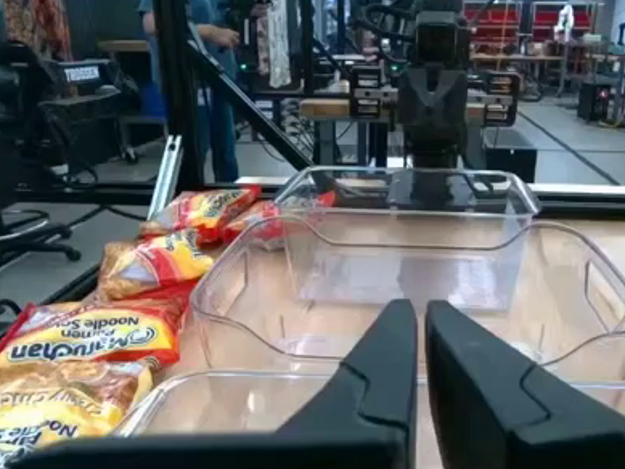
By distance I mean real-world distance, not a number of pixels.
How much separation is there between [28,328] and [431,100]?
16.01 inches

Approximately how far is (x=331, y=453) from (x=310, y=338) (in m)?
0.42

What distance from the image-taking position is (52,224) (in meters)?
3.23

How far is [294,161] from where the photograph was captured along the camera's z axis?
780 mm

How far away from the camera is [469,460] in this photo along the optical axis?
7.5 centimetres

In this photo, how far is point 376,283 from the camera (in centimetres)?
50.2

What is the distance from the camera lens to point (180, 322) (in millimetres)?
467

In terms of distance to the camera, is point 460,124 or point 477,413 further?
point 460,124

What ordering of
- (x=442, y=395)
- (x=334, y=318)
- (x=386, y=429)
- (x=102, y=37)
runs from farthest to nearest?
1. (x=102, y=37)
2. (x=334, y=318)
3. (x=442, y=395)
4. (x=386, y=429)

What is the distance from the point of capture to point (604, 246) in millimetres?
605

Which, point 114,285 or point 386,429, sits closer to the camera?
point 386,429

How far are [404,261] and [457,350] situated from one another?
41.2 cm

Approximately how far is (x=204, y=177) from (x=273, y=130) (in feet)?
0.45

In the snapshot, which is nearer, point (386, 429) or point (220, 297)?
point (386, 429)

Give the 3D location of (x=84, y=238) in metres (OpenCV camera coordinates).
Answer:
(-1.301, 0.025, 3.188)

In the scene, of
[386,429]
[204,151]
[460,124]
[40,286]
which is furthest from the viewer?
[40,286]

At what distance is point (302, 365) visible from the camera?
41.1 centimetres

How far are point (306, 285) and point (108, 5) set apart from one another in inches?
150.49

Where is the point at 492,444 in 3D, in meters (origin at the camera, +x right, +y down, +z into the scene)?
(0.023, 0.027, 0.065)

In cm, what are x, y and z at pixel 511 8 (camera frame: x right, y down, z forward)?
(182.9, -207.5, 464.0)

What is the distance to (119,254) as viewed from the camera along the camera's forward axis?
53.2 cm

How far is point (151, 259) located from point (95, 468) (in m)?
0.51

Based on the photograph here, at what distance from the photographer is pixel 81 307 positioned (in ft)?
1.48
